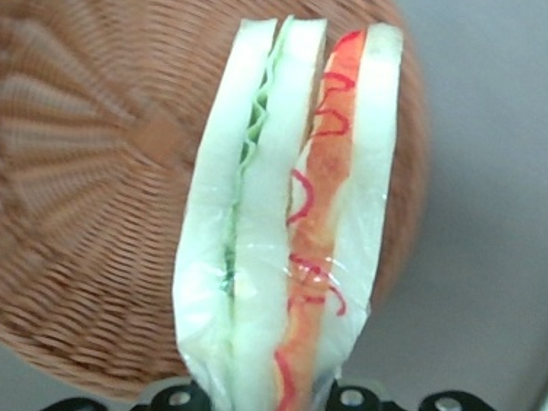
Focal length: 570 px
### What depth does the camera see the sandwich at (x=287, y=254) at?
~131 mm

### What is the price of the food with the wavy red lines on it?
Cannot be determined from the photograph.

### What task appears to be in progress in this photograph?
A gripper appears to be handling a wrapped sandwich over a woven basket.

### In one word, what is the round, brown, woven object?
Basket

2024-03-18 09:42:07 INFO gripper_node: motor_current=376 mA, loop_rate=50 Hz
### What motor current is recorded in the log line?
The recorded motor current is 376 mA.

